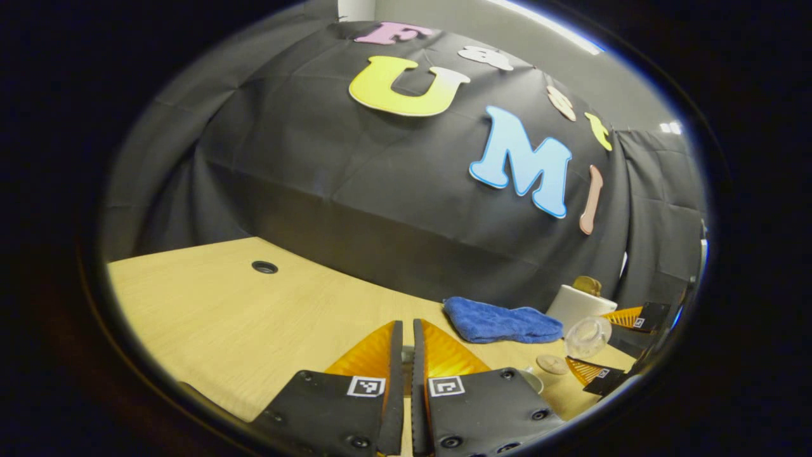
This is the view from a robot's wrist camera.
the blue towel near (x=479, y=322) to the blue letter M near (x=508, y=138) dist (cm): 60
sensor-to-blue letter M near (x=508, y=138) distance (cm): 52
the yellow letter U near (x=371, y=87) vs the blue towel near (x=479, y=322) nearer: blue towel
